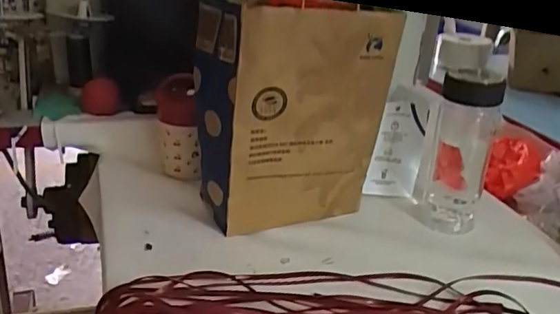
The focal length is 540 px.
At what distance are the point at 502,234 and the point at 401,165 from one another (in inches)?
7.17

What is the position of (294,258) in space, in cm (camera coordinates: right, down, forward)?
(1.9, 12.8, 68.7)

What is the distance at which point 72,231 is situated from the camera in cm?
104.8

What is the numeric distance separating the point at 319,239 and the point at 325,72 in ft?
0.718

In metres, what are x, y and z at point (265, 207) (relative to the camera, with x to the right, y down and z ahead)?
(-0.021, 0.070, 0.755)

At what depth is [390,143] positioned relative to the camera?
2.832 ft

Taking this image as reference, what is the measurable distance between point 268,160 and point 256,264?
139 millimetres

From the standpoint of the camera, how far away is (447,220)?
0.782 m

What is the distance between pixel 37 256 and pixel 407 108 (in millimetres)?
1466

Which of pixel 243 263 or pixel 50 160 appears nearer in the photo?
pixel 243 263

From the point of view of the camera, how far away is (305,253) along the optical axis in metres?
0.695

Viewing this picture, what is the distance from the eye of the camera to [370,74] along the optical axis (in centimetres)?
72.4

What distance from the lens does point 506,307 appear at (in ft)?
2.025

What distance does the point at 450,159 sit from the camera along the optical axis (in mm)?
787

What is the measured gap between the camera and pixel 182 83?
87.3 centimetres

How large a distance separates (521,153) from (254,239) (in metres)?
0.569

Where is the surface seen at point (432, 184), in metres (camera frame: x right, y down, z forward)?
(0.230, 0.041, 0.823)

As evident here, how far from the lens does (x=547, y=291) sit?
66.4 centimetres

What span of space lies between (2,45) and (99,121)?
313 millimetres

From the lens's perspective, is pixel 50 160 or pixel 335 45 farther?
pixel 50 160

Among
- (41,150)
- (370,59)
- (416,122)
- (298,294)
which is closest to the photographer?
(298,294)

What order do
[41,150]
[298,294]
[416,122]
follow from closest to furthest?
1. [298,294]
2. [416,122]
3. [41,150]

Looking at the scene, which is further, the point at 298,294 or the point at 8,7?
the point at 8,7
